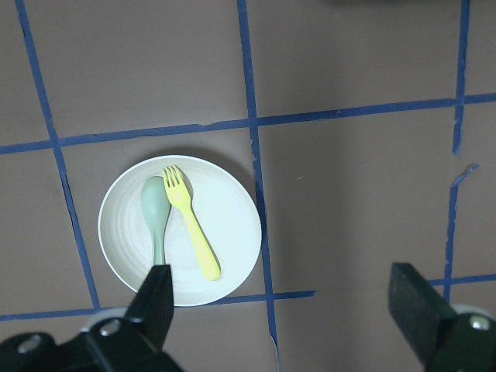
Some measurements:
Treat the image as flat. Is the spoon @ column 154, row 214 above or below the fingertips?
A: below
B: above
B: above

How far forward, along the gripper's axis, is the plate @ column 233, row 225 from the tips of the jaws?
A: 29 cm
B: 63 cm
A: 29 cm

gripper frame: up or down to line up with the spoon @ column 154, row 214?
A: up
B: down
B: down

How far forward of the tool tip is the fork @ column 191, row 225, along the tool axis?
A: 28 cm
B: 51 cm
A: 28 cm

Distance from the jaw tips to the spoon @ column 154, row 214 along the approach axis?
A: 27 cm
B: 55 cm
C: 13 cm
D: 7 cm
A: 27 cm

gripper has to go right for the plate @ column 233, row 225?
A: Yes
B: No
B: No

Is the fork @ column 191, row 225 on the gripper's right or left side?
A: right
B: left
B: left

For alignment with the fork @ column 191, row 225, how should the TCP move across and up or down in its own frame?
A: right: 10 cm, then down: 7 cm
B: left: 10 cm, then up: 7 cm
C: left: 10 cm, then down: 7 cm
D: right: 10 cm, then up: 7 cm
C: left: 10 cm, then down: 7 cm

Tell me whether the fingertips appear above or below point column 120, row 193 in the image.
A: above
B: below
B: below

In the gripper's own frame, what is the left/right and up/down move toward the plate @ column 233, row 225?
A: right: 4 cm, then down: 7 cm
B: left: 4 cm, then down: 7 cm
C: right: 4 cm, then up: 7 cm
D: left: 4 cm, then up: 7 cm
B: left: 4 cm, then down: 7 cm

